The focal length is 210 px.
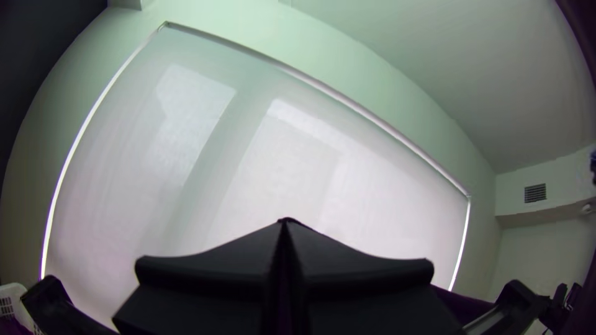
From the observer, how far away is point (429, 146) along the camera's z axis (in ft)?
2.854

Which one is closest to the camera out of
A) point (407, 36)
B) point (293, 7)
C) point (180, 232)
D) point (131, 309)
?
point (131, 309)

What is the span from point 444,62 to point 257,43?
33.36 inches

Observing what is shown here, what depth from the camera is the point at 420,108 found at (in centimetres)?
89.6

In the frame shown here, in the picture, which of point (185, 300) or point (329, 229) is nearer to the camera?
point (185, 300)

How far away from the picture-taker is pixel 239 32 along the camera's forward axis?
2.428ft

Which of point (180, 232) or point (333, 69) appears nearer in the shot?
point (180, 232)

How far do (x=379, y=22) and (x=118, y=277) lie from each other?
4.545ft

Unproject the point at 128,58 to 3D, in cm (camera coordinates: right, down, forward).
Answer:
(-62.7, -46.0, 61.2)

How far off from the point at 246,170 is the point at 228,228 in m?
0.187

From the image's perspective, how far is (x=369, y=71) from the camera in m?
0.848

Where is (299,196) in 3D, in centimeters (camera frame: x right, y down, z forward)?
(5.3, 8.1, 68.0)

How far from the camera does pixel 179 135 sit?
624 mm

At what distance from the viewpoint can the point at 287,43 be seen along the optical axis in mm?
778

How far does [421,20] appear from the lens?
566mm

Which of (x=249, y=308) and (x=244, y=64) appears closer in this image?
(x=249, y=308)

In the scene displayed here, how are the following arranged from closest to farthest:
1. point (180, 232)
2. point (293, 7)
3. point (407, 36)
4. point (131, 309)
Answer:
point (131, 309)
point (180, 232)
point (407, 36)
point (293, 7)

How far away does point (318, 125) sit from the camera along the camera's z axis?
749 mm

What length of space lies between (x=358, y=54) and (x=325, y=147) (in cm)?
52.4

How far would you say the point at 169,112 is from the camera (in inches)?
24.75

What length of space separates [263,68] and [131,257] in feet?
2.651

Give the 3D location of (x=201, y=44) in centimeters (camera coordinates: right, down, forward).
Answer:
(-32.7, -51.2, 70.6)

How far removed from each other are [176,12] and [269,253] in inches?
43.67
